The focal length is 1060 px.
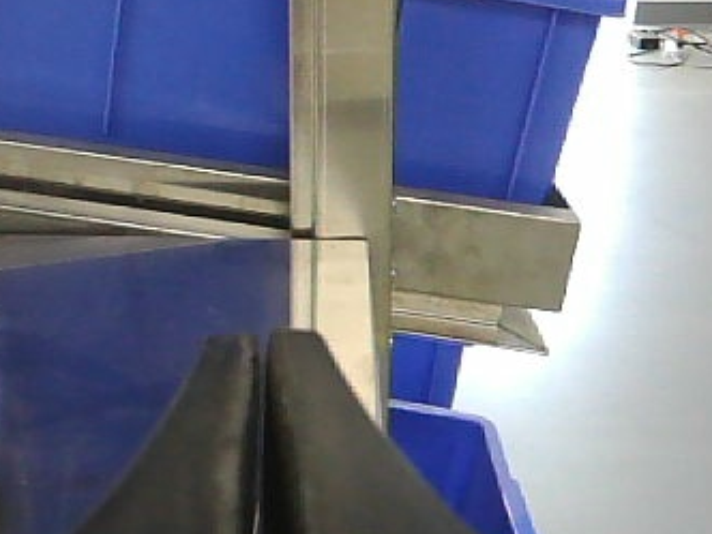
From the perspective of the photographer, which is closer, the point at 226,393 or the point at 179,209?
the point at 226,393

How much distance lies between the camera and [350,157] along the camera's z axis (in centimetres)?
64.1

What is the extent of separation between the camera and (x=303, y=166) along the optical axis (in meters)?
0.646

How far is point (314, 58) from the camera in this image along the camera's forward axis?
62.0cm

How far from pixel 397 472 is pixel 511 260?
0.640 metres

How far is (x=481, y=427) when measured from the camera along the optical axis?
121.7 centimetres

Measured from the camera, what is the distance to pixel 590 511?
1730 millimetres

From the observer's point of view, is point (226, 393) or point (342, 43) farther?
point (342, 43)

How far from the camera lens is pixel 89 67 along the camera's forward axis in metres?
0.709

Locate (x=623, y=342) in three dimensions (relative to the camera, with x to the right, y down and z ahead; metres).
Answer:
(0.530, 0.146, 2.227)

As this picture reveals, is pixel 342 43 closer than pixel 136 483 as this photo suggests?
No

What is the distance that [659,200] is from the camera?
9.707 feet

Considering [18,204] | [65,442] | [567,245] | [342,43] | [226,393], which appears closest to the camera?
[226,393]

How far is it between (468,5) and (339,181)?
0.508 ft

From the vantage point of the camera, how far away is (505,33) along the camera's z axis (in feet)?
2.317

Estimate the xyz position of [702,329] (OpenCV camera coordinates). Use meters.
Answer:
(0.702, 0.121, 2.286)

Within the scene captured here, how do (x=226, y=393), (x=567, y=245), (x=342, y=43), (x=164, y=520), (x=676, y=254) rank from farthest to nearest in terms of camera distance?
1. (x=676, y=254)
2. (x=567, y=245)
3. (x=342, y=43)
4. (x=226, y=393)
5. (x=164, y=520)

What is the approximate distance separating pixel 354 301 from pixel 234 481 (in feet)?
1.608

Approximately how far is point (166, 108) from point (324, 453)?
0.654m

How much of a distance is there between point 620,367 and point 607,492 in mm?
402

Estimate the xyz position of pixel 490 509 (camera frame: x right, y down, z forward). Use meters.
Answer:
(0.139, 0.255, 1.188)

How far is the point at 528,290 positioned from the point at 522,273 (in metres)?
0.013

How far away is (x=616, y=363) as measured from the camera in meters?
2.145
